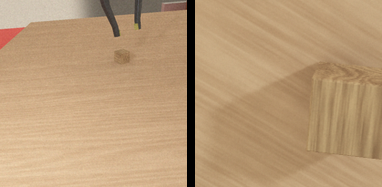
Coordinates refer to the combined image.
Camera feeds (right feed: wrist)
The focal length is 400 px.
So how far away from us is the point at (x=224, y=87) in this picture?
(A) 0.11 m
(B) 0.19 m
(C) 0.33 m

(B)

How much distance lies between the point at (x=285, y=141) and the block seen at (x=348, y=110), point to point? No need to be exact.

0.05 m

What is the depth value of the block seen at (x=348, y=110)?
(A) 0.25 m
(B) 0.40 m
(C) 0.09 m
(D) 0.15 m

(D)

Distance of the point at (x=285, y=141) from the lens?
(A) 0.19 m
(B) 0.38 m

(A)

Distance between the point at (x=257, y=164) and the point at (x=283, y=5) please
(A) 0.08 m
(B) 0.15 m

(A)

